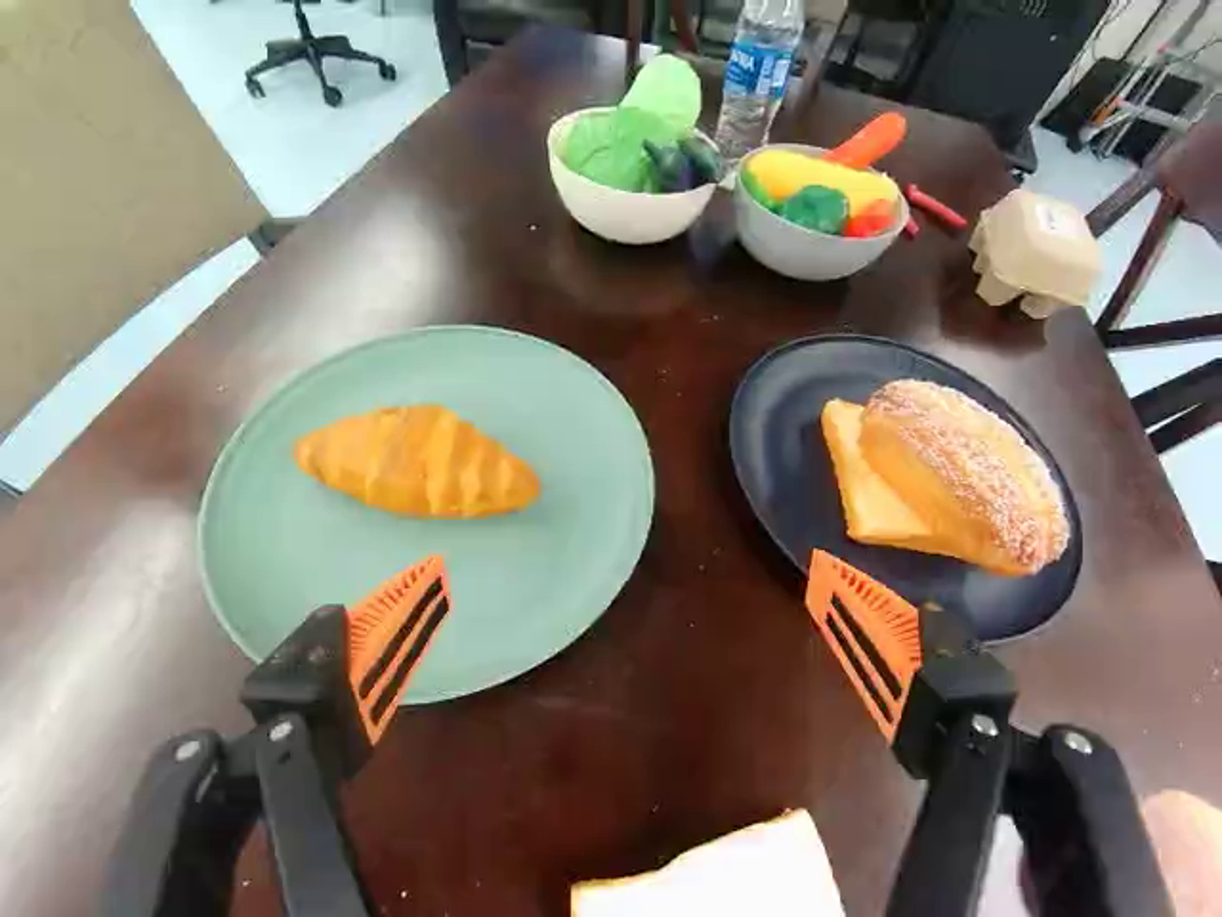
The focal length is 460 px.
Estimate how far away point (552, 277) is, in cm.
41.4
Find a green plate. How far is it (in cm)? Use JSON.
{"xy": [516, 623], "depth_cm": 24.6}
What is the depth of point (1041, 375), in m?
0.421
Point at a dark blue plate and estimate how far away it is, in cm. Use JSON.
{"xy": [776, 470], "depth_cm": 32.1}
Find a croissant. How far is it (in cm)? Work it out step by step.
Position in the image: (419, 463)
Opposite edges: (296, 462), (526, 462)
Size in the image = 526 - 296 = 230 px
Actual size ~ 13.2 cm
Distance from the camera = focal length * actual size / size in the image = 460 * 13.2 / 230 = 26.4 cm
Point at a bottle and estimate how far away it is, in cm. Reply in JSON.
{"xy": [757, 77], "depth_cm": 44.0}
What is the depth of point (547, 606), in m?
0.252
